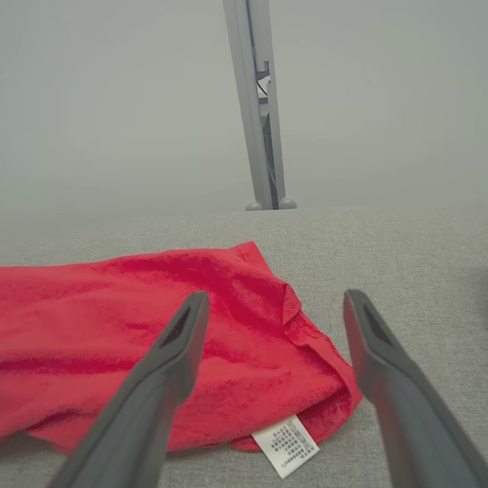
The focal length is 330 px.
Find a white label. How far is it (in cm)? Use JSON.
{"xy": [285, 441], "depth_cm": 18.0}
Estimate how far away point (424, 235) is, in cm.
34.7
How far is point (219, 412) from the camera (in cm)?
17.6
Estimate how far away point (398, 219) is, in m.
0.39
